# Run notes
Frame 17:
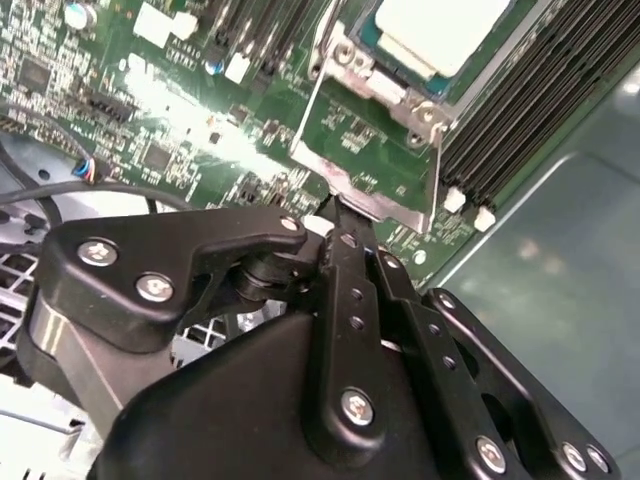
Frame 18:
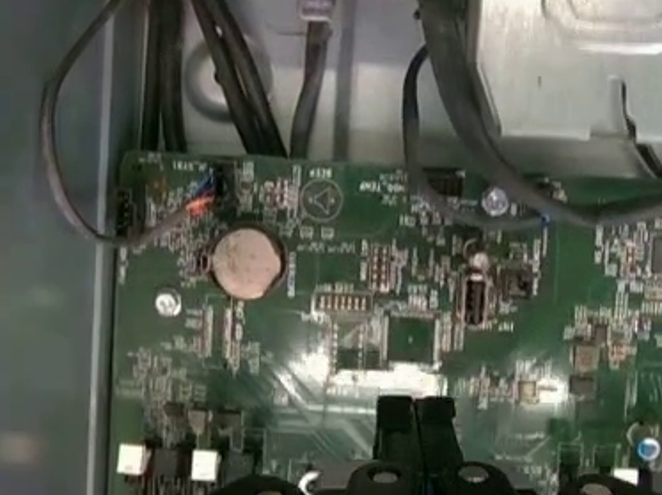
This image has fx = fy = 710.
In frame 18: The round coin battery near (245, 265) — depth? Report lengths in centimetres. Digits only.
20.1
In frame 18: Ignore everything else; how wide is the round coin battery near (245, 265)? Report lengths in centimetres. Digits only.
2.1
